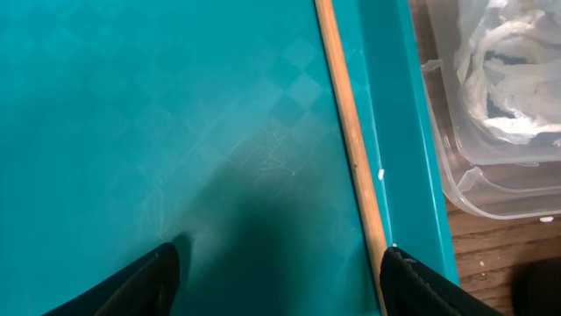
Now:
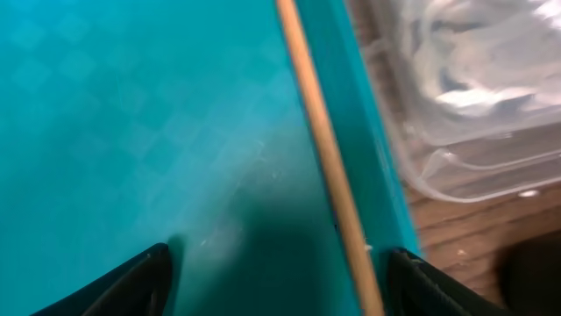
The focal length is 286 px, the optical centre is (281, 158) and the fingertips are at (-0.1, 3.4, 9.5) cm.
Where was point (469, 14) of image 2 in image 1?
[519, 49]
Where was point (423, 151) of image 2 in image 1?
[462, 167]
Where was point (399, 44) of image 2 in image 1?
[458, 67]
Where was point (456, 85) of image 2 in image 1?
[502, 112]
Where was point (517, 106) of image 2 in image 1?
[553, 140]
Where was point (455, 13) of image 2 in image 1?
[507, 46]
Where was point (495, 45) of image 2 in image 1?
[541, 81]
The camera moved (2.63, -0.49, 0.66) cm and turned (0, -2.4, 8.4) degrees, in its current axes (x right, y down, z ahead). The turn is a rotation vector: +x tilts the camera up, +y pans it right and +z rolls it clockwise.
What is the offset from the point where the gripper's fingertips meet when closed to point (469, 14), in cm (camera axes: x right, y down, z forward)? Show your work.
Match in image 1: (519, 49)
Lens distortion: small
With the camera's turn undone = (519, 49) rotated by (0, 2.4, -8.4) degrees = (521, 9)
Disparity in x = 521 − 469 = 52 px
Pixels from centre = 521 − 281 = 240 px
Depth = (focal length × move right − pixels from centre × move ahead) ÷ disparity = (286 × 2.63 − 240 × 0.66) ÷ 52 = (752.18 − 158.4) ÷ 52 = 593.78 ÷ 52 = 11.4 cm
Right of the camera = (x − centre x) × depth ÷ focal length = (469 − 281) × 11.4 ÷ 286 = 7.5 cm
Down from the camera = (y − centre y) × depth ÷ focal length = (14 − 158) × 11.4 ÷ 286 = -5.7 cm
From the fingertips = (right, down, depth) − fingertips = (7.5, -5.7, 11.4) − (-0.1, 3.4, 9.5) = (7.6, -9.1, 1.9) cm
Is that point where the fingertips would close? no
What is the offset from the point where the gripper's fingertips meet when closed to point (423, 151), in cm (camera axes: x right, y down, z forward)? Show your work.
Match in image 1: (462, 167)
Lens distortion: small
With the camera's turn undone = (462, 167) rotated by (0, 2.4, -8.4) degrees = (479, 139)
Disparity in x = 479 − 423 = 56 px
Pixels from centre = 479 − 281 = 198 px
Depth = (focal length × move right − pixels from centre × move ahead) ÷ disparity = (286 × 2.63 − 198 × 0.66) ÷ 56 = (752.18 − 130.68) ÷ 56 = 621.5 ÷ 56 = 11.1 cm
Right of the camera = (x − centre x) × depth ÷ focal length = (423 − 281) × 11.1 ÷ 286 = 5.5 cm
Down from the camera = (y − centre y) × depth ÷ focal length = (151 − 158) × 11.1 ÷ 286 = -0.3 cm
From the fingertips = (right, down, depth) − fingertips = (5.5, -0.3, 11.1) − (-0.1, 3.4, 9.5) = (5.6, -3.7, 1.6) cm
Is that point where the fingertips would close? no
